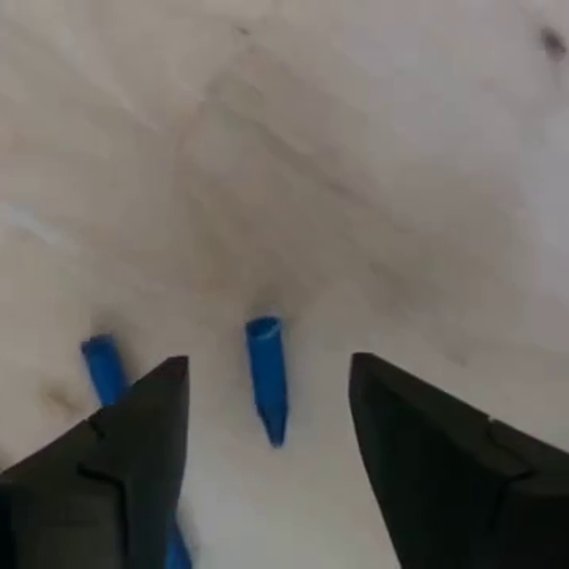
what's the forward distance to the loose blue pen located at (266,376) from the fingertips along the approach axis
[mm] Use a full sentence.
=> Along where the gripper points, the separation between its tips and the loose blue pen located at (266,376) is 9 millimetres.
